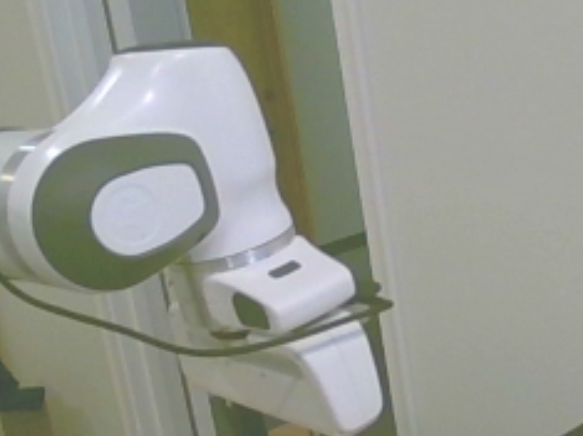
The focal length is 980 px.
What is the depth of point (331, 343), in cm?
60.3
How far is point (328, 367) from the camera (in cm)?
59.9
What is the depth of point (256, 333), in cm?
62.1
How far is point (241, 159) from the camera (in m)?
0.599
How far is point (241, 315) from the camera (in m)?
0.612
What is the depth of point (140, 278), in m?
0.556
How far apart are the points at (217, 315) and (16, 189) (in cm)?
14.4
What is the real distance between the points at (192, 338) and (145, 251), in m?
0.184
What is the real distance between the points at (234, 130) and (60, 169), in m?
0.112
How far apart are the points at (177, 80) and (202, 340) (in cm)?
21.0
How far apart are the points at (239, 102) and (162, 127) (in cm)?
5.4
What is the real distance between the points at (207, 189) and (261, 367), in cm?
14.1
